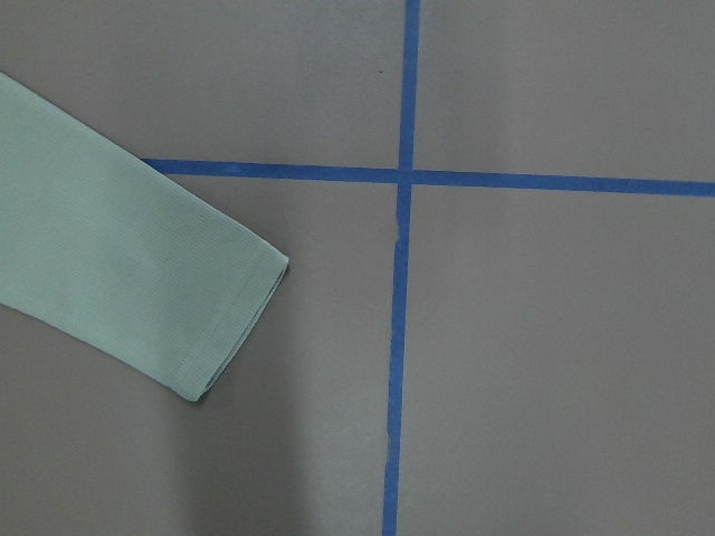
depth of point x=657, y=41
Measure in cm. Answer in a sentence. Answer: Point x=657, y=41 lies at roughly 35.7cm from the camera.
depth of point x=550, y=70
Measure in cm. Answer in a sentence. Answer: Point x=550, y=70 lies at roughly 35.7cm from the camera.
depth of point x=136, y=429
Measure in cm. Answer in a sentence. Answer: Point x=136, y=429 lies at roughly 36.5cm from the camera.
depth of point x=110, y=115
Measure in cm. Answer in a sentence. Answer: Point x=110, y=115 lies at roughly 35.7cm from the camera.
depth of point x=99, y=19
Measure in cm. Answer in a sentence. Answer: Point x=99, y=19 lies at roughly 35.4cm from the camera.
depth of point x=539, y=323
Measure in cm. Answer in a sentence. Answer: Point x=539, y=323 lies at roughly 36.4cm from the camera.
